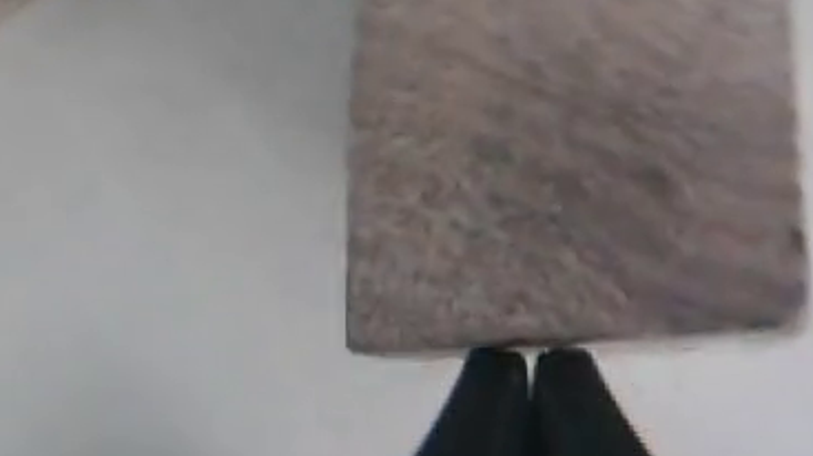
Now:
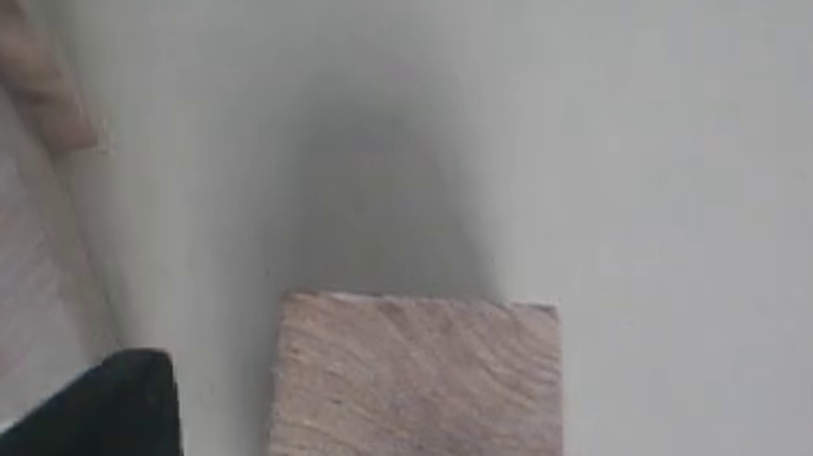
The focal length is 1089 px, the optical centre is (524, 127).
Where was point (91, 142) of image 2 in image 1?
out of view
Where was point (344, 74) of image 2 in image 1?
out of view
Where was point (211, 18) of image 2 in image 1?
out of view
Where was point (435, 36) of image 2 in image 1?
out of view
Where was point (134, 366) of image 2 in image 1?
on the gripper
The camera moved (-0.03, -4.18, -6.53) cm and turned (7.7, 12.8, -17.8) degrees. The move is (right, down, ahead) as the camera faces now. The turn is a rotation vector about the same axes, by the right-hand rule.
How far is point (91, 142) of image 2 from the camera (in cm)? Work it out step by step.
Same point in image 1: out of view, so can't triangulate
Estimated depth ~ 23.9 cm
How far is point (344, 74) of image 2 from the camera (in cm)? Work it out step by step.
Same point in image 1: out of view, so can't triangulate
Estimated depth ~ 25.6 cm
